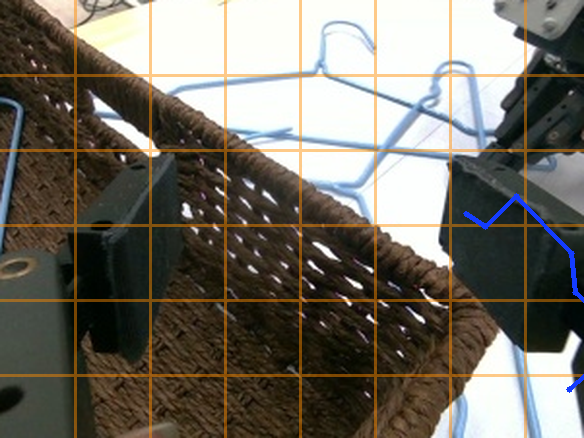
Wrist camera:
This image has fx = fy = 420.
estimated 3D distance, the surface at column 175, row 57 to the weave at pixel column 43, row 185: 19.2 cm
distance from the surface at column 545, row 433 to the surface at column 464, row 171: 18.1 cm
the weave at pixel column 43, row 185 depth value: 28.5 cm
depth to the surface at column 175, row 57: 40.9 cm
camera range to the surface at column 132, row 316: 8.3 cm
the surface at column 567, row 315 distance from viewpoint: 7.9 cm
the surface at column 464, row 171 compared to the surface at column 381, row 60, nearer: the surface at column 464, row 171
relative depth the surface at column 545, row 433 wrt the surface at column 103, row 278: 13.2 cm
